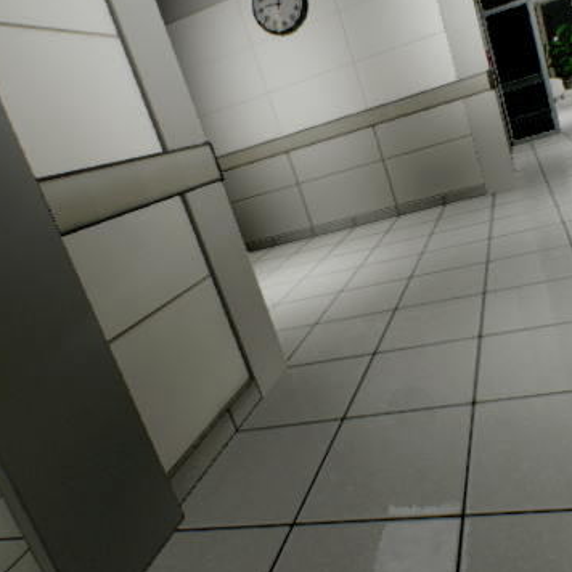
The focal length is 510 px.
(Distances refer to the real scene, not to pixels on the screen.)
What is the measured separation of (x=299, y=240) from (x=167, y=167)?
150 inches

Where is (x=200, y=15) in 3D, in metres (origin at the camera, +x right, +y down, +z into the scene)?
(-0.87, -2.84, 5.33)

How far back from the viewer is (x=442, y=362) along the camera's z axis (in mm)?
2103

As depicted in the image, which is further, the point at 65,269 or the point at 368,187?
the point at 368,187

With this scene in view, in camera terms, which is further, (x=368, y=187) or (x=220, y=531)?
(x=368, y=187)

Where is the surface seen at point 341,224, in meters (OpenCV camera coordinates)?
(0.63, -0.69, 5.55)

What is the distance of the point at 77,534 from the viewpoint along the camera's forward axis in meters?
1.50

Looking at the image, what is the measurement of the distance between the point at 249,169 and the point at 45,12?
13.3 ft

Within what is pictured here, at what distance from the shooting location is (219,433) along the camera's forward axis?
7.00 feet

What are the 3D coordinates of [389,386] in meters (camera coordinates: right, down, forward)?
(0.43, 0.40, 2.09)

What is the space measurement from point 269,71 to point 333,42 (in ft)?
2.49

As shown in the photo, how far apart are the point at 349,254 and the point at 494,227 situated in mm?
1264

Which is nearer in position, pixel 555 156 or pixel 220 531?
pixel 220 531

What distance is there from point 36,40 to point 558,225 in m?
3.02

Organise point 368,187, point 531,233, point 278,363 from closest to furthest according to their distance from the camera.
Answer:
1. point 278,363
2. point 531,233
3. point 368,187

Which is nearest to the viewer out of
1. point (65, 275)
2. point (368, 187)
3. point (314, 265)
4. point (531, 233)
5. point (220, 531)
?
point (65, 275)

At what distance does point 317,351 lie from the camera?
270cm

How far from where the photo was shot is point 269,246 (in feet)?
19.7

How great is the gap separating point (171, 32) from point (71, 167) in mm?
4476

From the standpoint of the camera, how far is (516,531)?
1.23m

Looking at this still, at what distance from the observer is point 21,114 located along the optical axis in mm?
1627

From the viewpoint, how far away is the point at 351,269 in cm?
395

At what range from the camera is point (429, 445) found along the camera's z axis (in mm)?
1650
